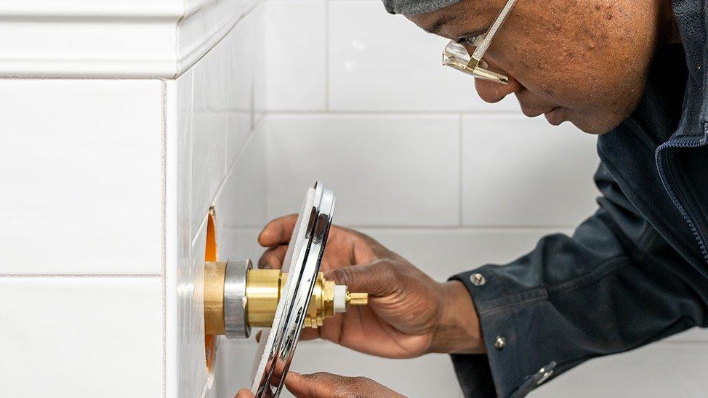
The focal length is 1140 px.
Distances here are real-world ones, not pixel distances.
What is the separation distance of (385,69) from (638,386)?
554mm

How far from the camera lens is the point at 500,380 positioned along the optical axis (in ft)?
4.01

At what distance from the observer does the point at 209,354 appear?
104 centimetres

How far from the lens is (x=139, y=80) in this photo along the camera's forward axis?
73 centimetres

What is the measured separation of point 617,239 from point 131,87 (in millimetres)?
684

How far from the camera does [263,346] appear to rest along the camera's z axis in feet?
2.96

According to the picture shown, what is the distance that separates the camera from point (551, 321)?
4.02 feet

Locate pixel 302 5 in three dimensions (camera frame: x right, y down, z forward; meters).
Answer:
(-0.07, -0.25, 1.49)

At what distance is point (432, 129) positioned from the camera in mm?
1512

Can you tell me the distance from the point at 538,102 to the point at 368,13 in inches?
22.5

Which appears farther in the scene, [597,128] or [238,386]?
[238,386]

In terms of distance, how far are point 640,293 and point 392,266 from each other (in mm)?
287

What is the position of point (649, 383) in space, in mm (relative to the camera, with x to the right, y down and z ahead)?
(406, 254, 1542)

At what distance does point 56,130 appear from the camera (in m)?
0.74

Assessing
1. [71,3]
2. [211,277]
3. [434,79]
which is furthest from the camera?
[434,79]

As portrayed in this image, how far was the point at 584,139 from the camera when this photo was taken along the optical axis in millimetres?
1511

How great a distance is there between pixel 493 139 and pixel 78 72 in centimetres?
86

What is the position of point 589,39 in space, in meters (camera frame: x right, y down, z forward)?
(0.18, -0.12, 0.87)

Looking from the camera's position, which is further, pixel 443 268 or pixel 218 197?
pixel 443 268

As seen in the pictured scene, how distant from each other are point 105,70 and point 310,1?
2.58 feet

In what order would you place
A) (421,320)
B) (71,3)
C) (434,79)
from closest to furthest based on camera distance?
1. (71,3)
2. (421,320)
3. (434,79)

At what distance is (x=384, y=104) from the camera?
151 centimetres
